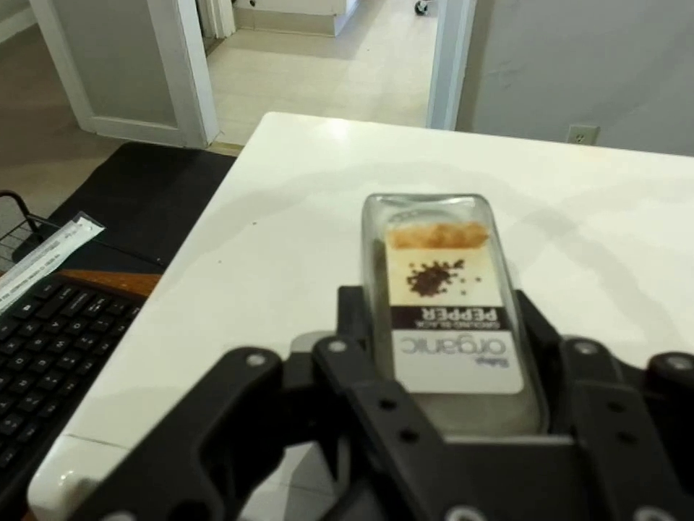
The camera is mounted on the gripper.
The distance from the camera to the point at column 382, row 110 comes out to 2.4 meters.
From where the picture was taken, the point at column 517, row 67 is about 1.7 meters away.
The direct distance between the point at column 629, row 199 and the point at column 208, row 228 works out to 0.2 meters.
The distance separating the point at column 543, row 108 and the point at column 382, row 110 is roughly 0.8 meters.
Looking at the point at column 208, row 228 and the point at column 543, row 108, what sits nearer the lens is the point at column 208, row 228.
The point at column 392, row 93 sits 2.5 meters from the camera.
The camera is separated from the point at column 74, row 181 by 1.9 meters.
